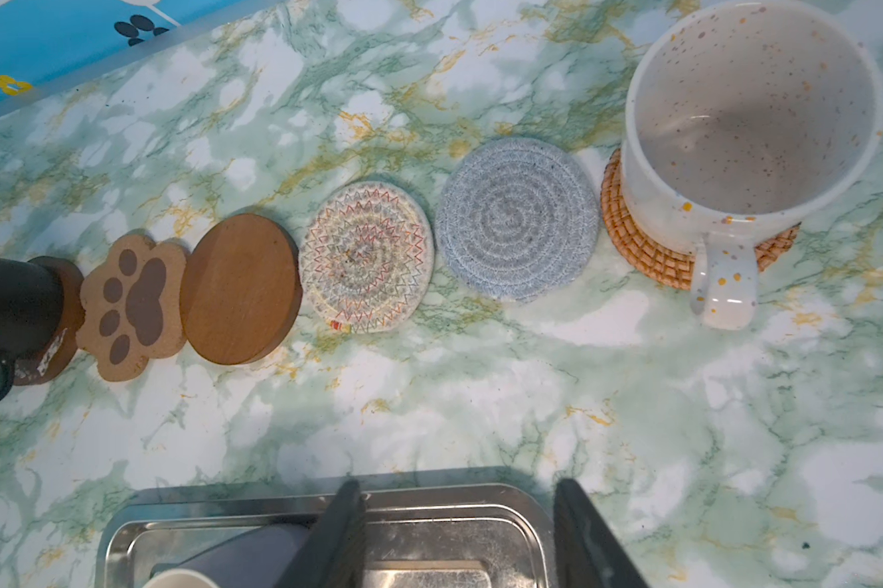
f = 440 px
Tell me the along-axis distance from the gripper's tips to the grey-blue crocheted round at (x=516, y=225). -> 20.7 cm.
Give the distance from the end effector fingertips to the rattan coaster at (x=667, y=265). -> 21.6 cm.
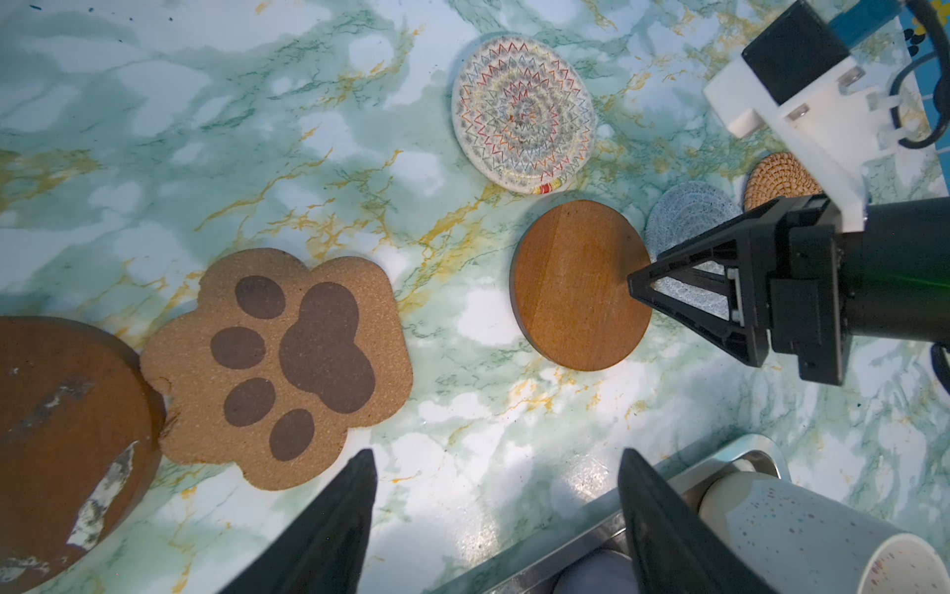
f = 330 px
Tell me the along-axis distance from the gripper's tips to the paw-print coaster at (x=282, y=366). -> 7.8 cm.
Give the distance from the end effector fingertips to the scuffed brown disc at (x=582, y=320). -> 14.6 cm.
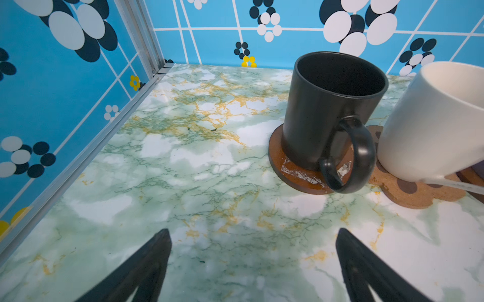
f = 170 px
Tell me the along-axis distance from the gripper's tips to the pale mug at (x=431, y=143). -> 7.2 cm.
